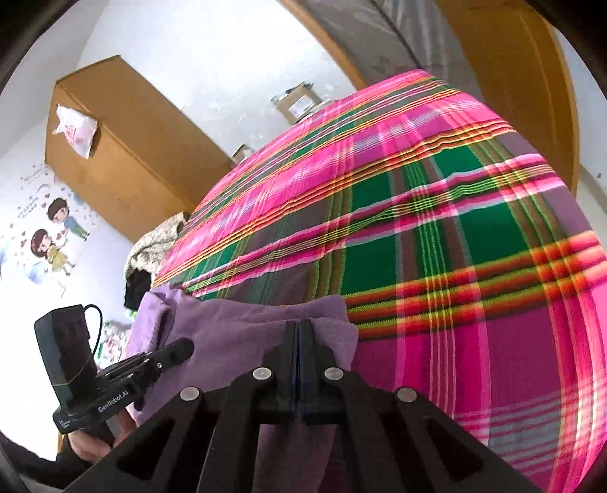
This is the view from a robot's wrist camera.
Who is nearer to the camera, the wooden wardrobe at pixel (125, 151) or the spot at (230, 342)?
=> The spot at (230, 342).
Is the spot at (319, 422) at less than 16 cm from the camera?
=> Yes.
What distance is the plaid sheet at pixel (417, 227) from the camera at? No need to be exact.
=> 13 cm.
the depth at the garment at pixel (235, 334)? No need to be exact.
=> 15 cm.
